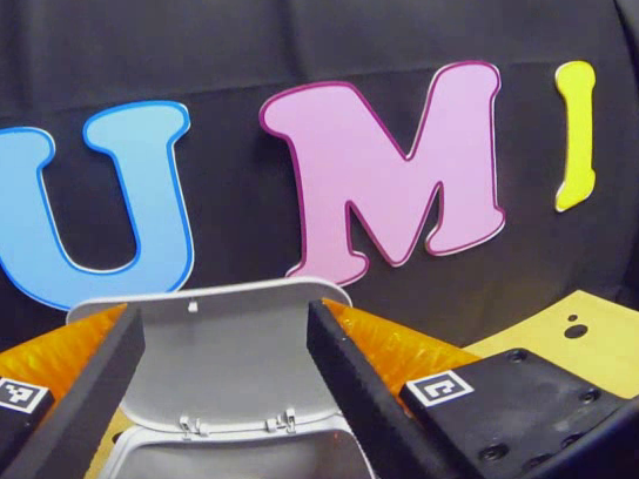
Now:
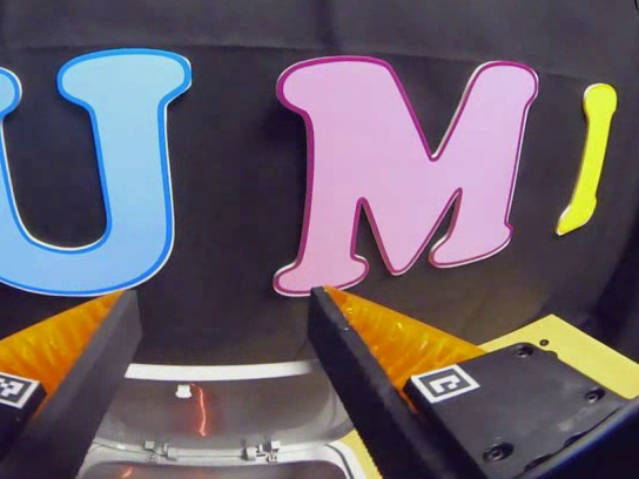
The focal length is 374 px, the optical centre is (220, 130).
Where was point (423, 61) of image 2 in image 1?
[384, 76]
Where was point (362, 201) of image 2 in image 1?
[349, 204]
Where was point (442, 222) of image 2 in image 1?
[429, 214]
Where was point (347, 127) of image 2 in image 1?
[325, 144]
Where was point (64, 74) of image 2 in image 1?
[87, 128]
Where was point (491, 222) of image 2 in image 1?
[480, 208]
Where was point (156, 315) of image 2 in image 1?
hidden
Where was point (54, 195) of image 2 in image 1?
[91, 228]
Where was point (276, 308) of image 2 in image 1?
hidden
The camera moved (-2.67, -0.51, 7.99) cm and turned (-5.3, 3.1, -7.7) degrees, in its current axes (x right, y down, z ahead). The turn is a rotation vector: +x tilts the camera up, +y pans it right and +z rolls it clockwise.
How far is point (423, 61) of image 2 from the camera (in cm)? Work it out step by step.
In image 1: (384, 76)
Lens distortion: too large to triangulate
Estimated depth ≈ 36.4 cm
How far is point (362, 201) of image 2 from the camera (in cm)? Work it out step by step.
In image 1: (349, 204)
Lens distortion: too large to triangulate
Estimated depth ≈ 38.6 cm
